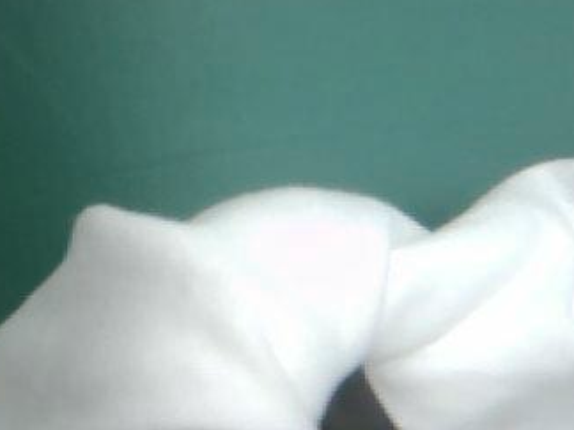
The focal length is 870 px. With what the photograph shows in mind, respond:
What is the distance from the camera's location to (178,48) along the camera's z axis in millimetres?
253

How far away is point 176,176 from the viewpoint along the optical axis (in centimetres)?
24.7

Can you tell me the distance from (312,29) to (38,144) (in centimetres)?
8.6

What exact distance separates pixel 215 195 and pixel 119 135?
0.032 meters

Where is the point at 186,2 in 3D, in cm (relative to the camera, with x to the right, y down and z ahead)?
(-2.9, -6.2, 25.5)

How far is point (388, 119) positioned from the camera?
0.255 meters

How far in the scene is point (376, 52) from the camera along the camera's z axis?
25.7cm

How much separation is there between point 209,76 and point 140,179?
36 mm

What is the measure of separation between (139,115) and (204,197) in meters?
0.030

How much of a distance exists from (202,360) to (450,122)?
6.90 inches

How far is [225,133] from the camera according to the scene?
250mm

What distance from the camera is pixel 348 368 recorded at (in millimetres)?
108

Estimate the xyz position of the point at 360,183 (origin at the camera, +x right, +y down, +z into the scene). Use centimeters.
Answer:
(2.1, -0.9, 25.2)

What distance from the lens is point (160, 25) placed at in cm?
25.3

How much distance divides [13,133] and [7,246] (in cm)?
3.2

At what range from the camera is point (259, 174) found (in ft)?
0.819

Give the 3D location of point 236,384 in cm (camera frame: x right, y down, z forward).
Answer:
(-0.5, 1.8, 9.4)

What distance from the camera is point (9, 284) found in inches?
9.42
